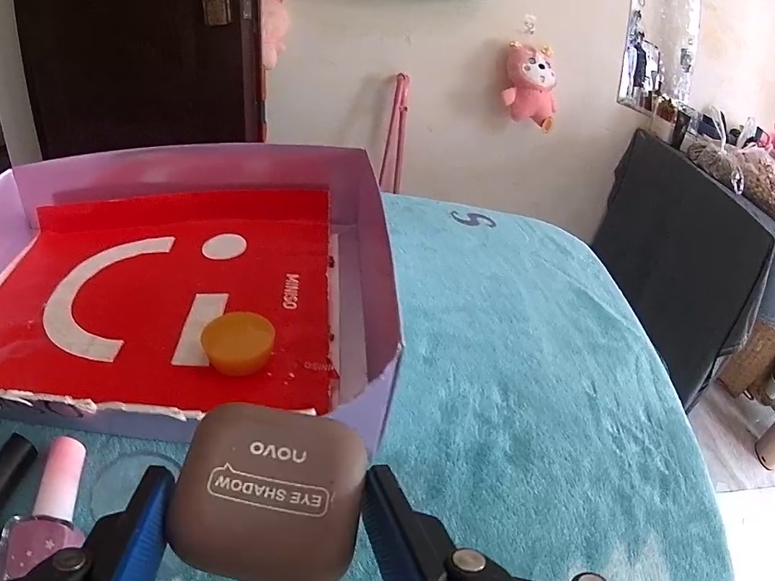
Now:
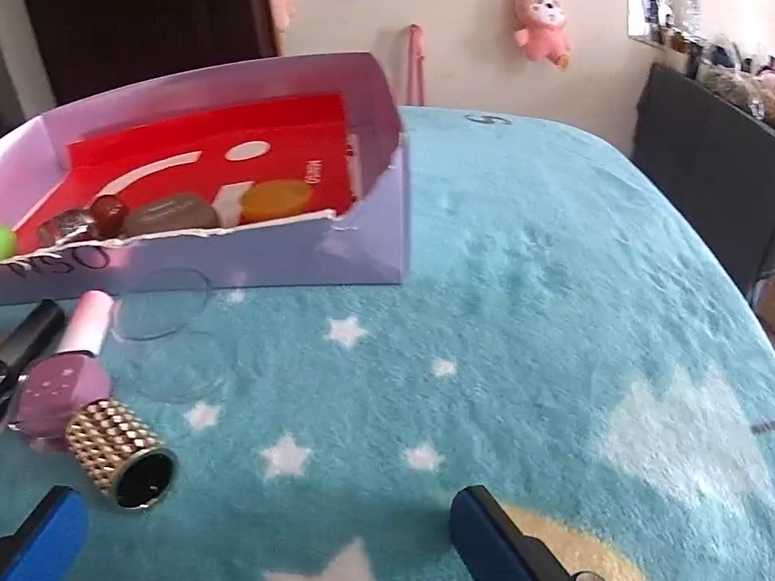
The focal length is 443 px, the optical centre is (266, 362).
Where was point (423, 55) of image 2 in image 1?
[407, 106]
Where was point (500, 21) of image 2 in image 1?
[490, 78]
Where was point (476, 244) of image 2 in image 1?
[448, 407]
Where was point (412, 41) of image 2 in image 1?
[398, 91]
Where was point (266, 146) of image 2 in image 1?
[244, 244]
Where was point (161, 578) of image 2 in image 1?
out of view
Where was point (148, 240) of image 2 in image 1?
[123, 411]
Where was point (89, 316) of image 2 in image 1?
[64, 473]
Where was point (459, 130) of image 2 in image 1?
[444, 235]
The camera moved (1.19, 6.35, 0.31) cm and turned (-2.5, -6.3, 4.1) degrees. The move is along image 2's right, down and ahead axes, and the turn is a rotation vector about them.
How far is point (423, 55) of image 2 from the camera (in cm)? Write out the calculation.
Same point in image 1: (407, 106)
Lens distortion: too large to triangulate
Depth by eye ≈ 93.4 cm
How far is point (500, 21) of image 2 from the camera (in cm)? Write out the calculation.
Same point in image 1: (490, 78)
Lens distortion: too large to triangulate
Depth by eye ≈ 79.0 cm
